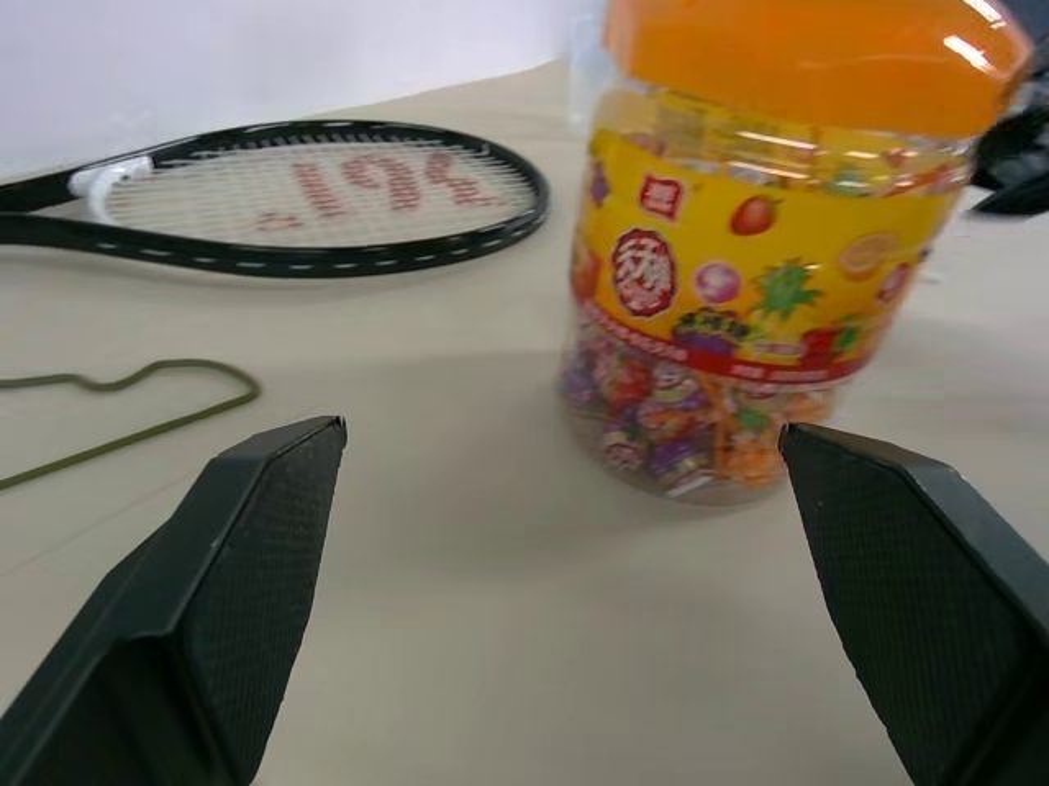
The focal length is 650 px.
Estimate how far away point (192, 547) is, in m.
0.063
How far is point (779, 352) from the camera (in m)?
0.216
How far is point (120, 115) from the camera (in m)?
0.507
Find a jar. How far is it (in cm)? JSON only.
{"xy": [772, 246], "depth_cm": 19.2}
